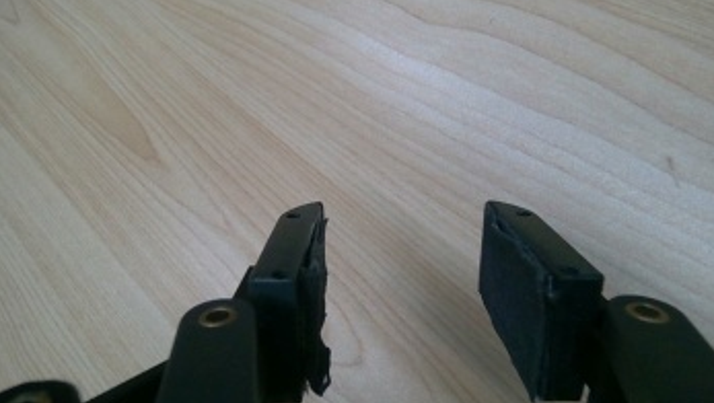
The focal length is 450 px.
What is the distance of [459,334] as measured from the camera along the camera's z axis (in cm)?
13.2

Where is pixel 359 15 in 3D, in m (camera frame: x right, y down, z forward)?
(0.001, -0.074, 0.179)

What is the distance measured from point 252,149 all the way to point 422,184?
0.068 m

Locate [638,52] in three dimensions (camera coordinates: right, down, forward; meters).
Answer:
(0.092, -0.049, 0.144)

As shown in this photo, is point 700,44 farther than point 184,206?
No

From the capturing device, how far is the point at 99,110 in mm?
204

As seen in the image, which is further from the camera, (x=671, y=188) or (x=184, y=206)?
(x=184, y=206)

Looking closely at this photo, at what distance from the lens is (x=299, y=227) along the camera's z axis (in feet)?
0.299

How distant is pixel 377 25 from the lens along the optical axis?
0.574 feet

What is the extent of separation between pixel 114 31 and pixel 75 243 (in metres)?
0.105

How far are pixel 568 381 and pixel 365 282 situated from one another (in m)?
0.079

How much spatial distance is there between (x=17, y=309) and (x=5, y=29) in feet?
0.523

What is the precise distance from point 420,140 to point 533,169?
0.126 ft

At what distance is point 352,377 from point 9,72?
9.24 inches

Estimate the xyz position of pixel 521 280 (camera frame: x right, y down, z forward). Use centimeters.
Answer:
(3.0, 1.4, 7.9)

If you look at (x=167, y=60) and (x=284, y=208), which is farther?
(x=167, y=60)

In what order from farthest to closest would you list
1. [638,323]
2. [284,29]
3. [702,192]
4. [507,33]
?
[284,29] > [507,33] > [702,192] > [638,323]

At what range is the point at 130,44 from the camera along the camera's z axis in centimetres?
21.1

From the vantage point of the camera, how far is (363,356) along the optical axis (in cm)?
13.8

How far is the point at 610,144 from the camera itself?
137 millimetres

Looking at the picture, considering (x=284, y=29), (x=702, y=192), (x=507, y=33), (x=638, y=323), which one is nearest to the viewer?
(x=638, y=323)

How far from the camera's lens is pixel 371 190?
154 mm

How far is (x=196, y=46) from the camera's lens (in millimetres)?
199
